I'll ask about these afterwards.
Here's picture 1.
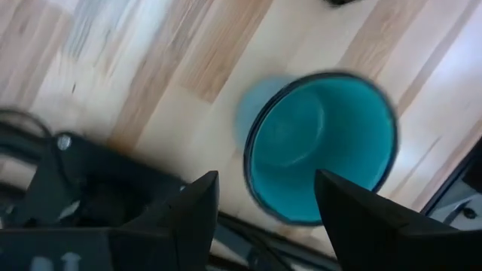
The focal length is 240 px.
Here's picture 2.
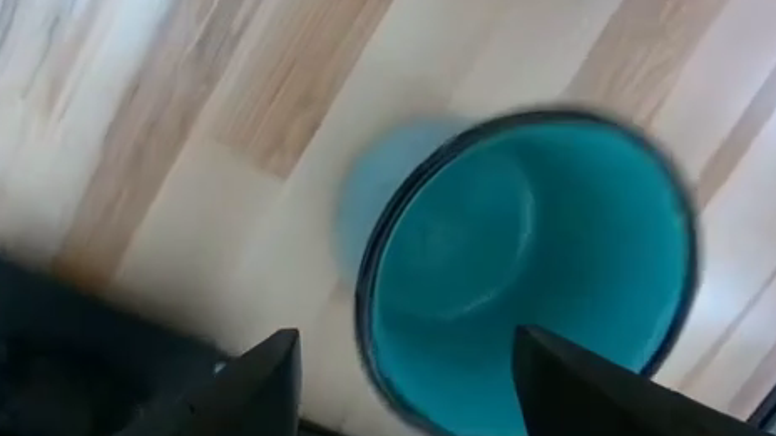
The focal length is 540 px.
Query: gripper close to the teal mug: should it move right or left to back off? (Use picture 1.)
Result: left
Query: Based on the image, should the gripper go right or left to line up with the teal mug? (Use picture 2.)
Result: right
